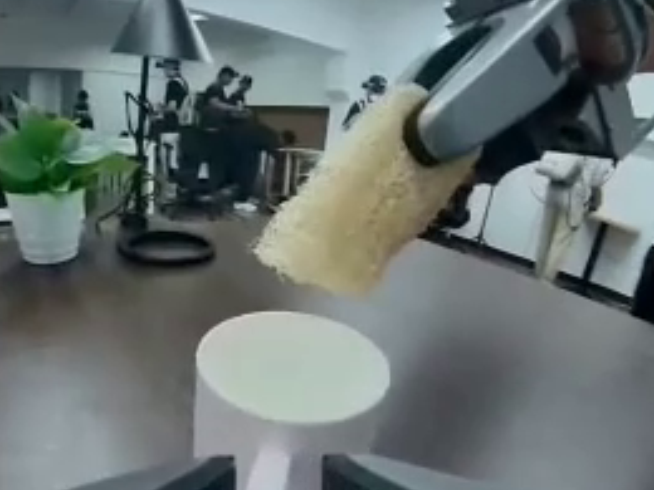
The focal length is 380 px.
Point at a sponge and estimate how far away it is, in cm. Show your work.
Position in the image: (365, 202)
Edge pixels: (325, 160), (413, 236)
Apparent span = √((413 − 325)² + (236 − 160)²) = 116 px
Physical span ≈ 4.6 cm
Distance = focal length × physical span ÷ apparent span = 380 × 4.6 ÷ 116 = 15.1 cm
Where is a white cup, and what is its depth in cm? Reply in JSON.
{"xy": [288, 385], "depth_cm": 13.4}
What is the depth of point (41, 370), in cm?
26.2
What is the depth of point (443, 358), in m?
0.342
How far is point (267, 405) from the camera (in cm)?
12.5
